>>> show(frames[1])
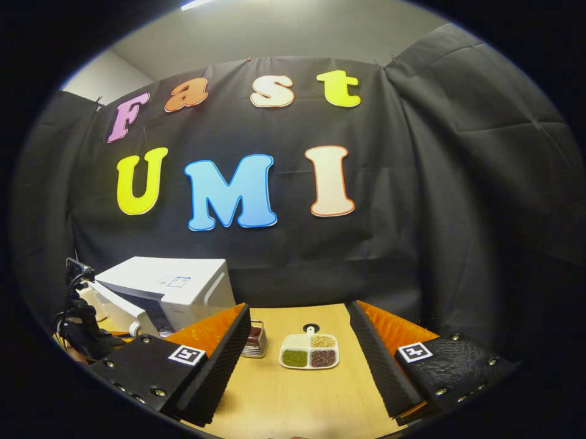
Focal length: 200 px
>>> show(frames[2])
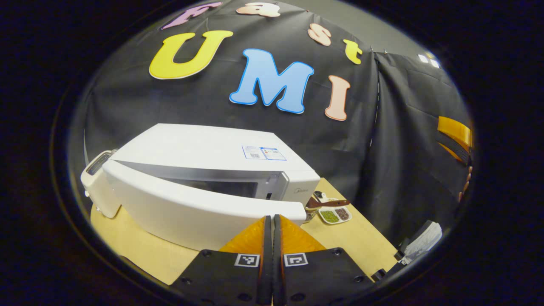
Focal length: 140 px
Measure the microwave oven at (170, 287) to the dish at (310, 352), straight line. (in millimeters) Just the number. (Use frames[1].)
409
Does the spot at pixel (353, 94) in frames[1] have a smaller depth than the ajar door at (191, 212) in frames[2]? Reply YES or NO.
NO
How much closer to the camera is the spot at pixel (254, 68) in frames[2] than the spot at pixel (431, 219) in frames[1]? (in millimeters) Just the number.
101
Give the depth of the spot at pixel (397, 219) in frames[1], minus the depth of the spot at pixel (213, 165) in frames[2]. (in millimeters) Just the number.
464
